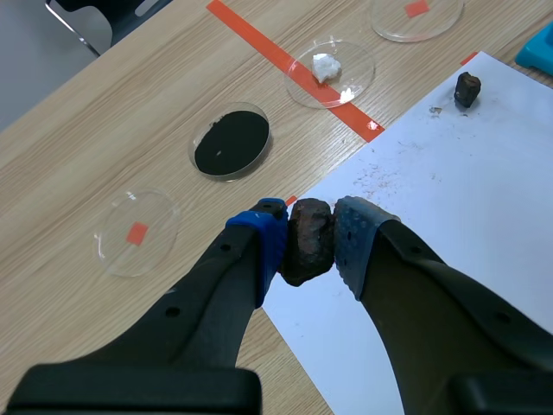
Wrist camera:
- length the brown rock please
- 1.5 inches
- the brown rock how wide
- 0.8 inches
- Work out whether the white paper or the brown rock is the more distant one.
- the white paper
